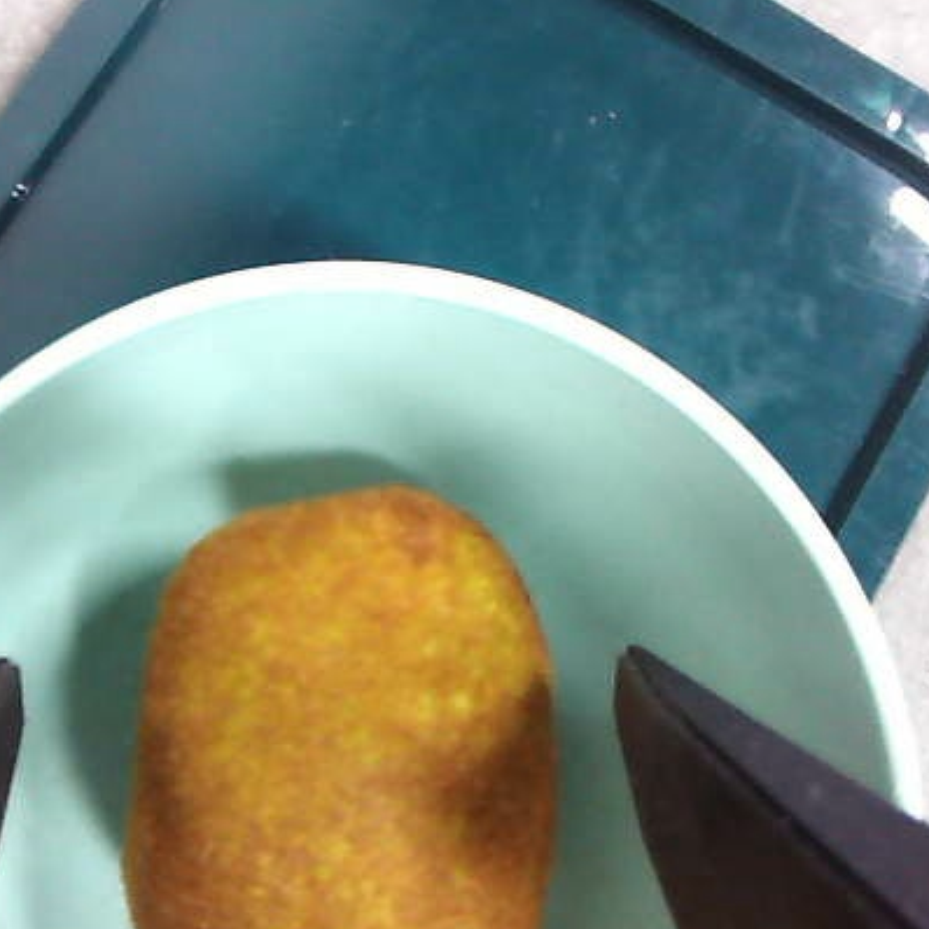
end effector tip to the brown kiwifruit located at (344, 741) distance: 0.007 m
